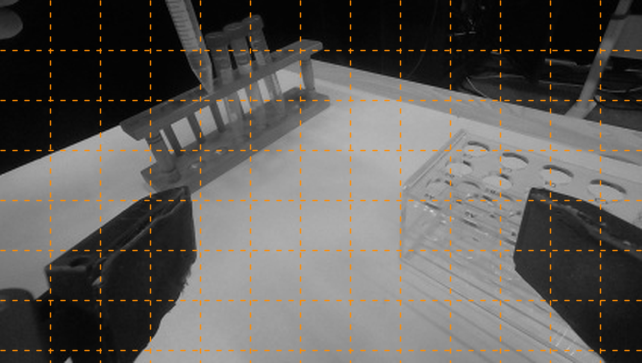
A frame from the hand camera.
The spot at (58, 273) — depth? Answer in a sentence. Along the camera's viewing axis, the spot at (58, 273) is 0.2 feet out.
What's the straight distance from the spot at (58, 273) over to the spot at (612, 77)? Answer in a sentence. The spot at (612, 77) lies at a distance from the spot at (58, 273) of about 7.1 feet.
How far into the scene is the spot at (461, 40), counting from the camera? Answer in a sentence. The range from the camera to the spot at (461, 40) is 5.3 feet.
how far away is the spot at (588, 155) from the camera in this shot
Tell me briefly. The depth of the spot at (588, 155) is 1.0 feet.
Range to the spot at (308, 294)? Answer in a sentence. Along the camera's viewing axis, the spot at (308, 294) is 0.8 feet out.
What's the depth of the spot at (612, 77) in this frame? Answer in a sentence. By my estimate, the spot at (612, 77) is 5.2 feet from the camera.
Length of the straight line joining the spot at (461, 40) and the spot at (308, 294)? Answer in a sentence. The distance from the spot at (461, 40) to the spot at (308, 294) is 5.7 feet.
